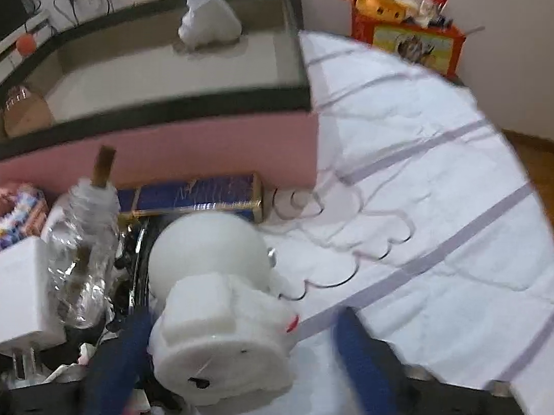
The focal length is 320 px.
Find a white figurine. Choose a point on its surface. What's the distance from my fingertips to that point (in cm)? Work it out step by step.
Where the fingertips would meet: pixel (245, 318), depth ≈ 12.9 cm
White figurine: pixel (221, 339), depth ≈ 7.8 cm
Forward = object depth - fingertip depth = 7.8 - 12.9 = -5.1 cm
Right of the fingertips ≈ -0.7 cm
Down from the fingertips ≈ -0.9 cm
Straight-line distance = sqrt(forward^2 + right^2 + down^2) = sqrt((-5.1)^2 + (-0.7)^2 + (-0.9)^2) = 5.2 cm
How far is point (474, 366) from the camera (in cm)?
9.6
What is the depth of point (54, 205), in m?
0.165
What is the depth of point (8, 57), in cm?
74.7
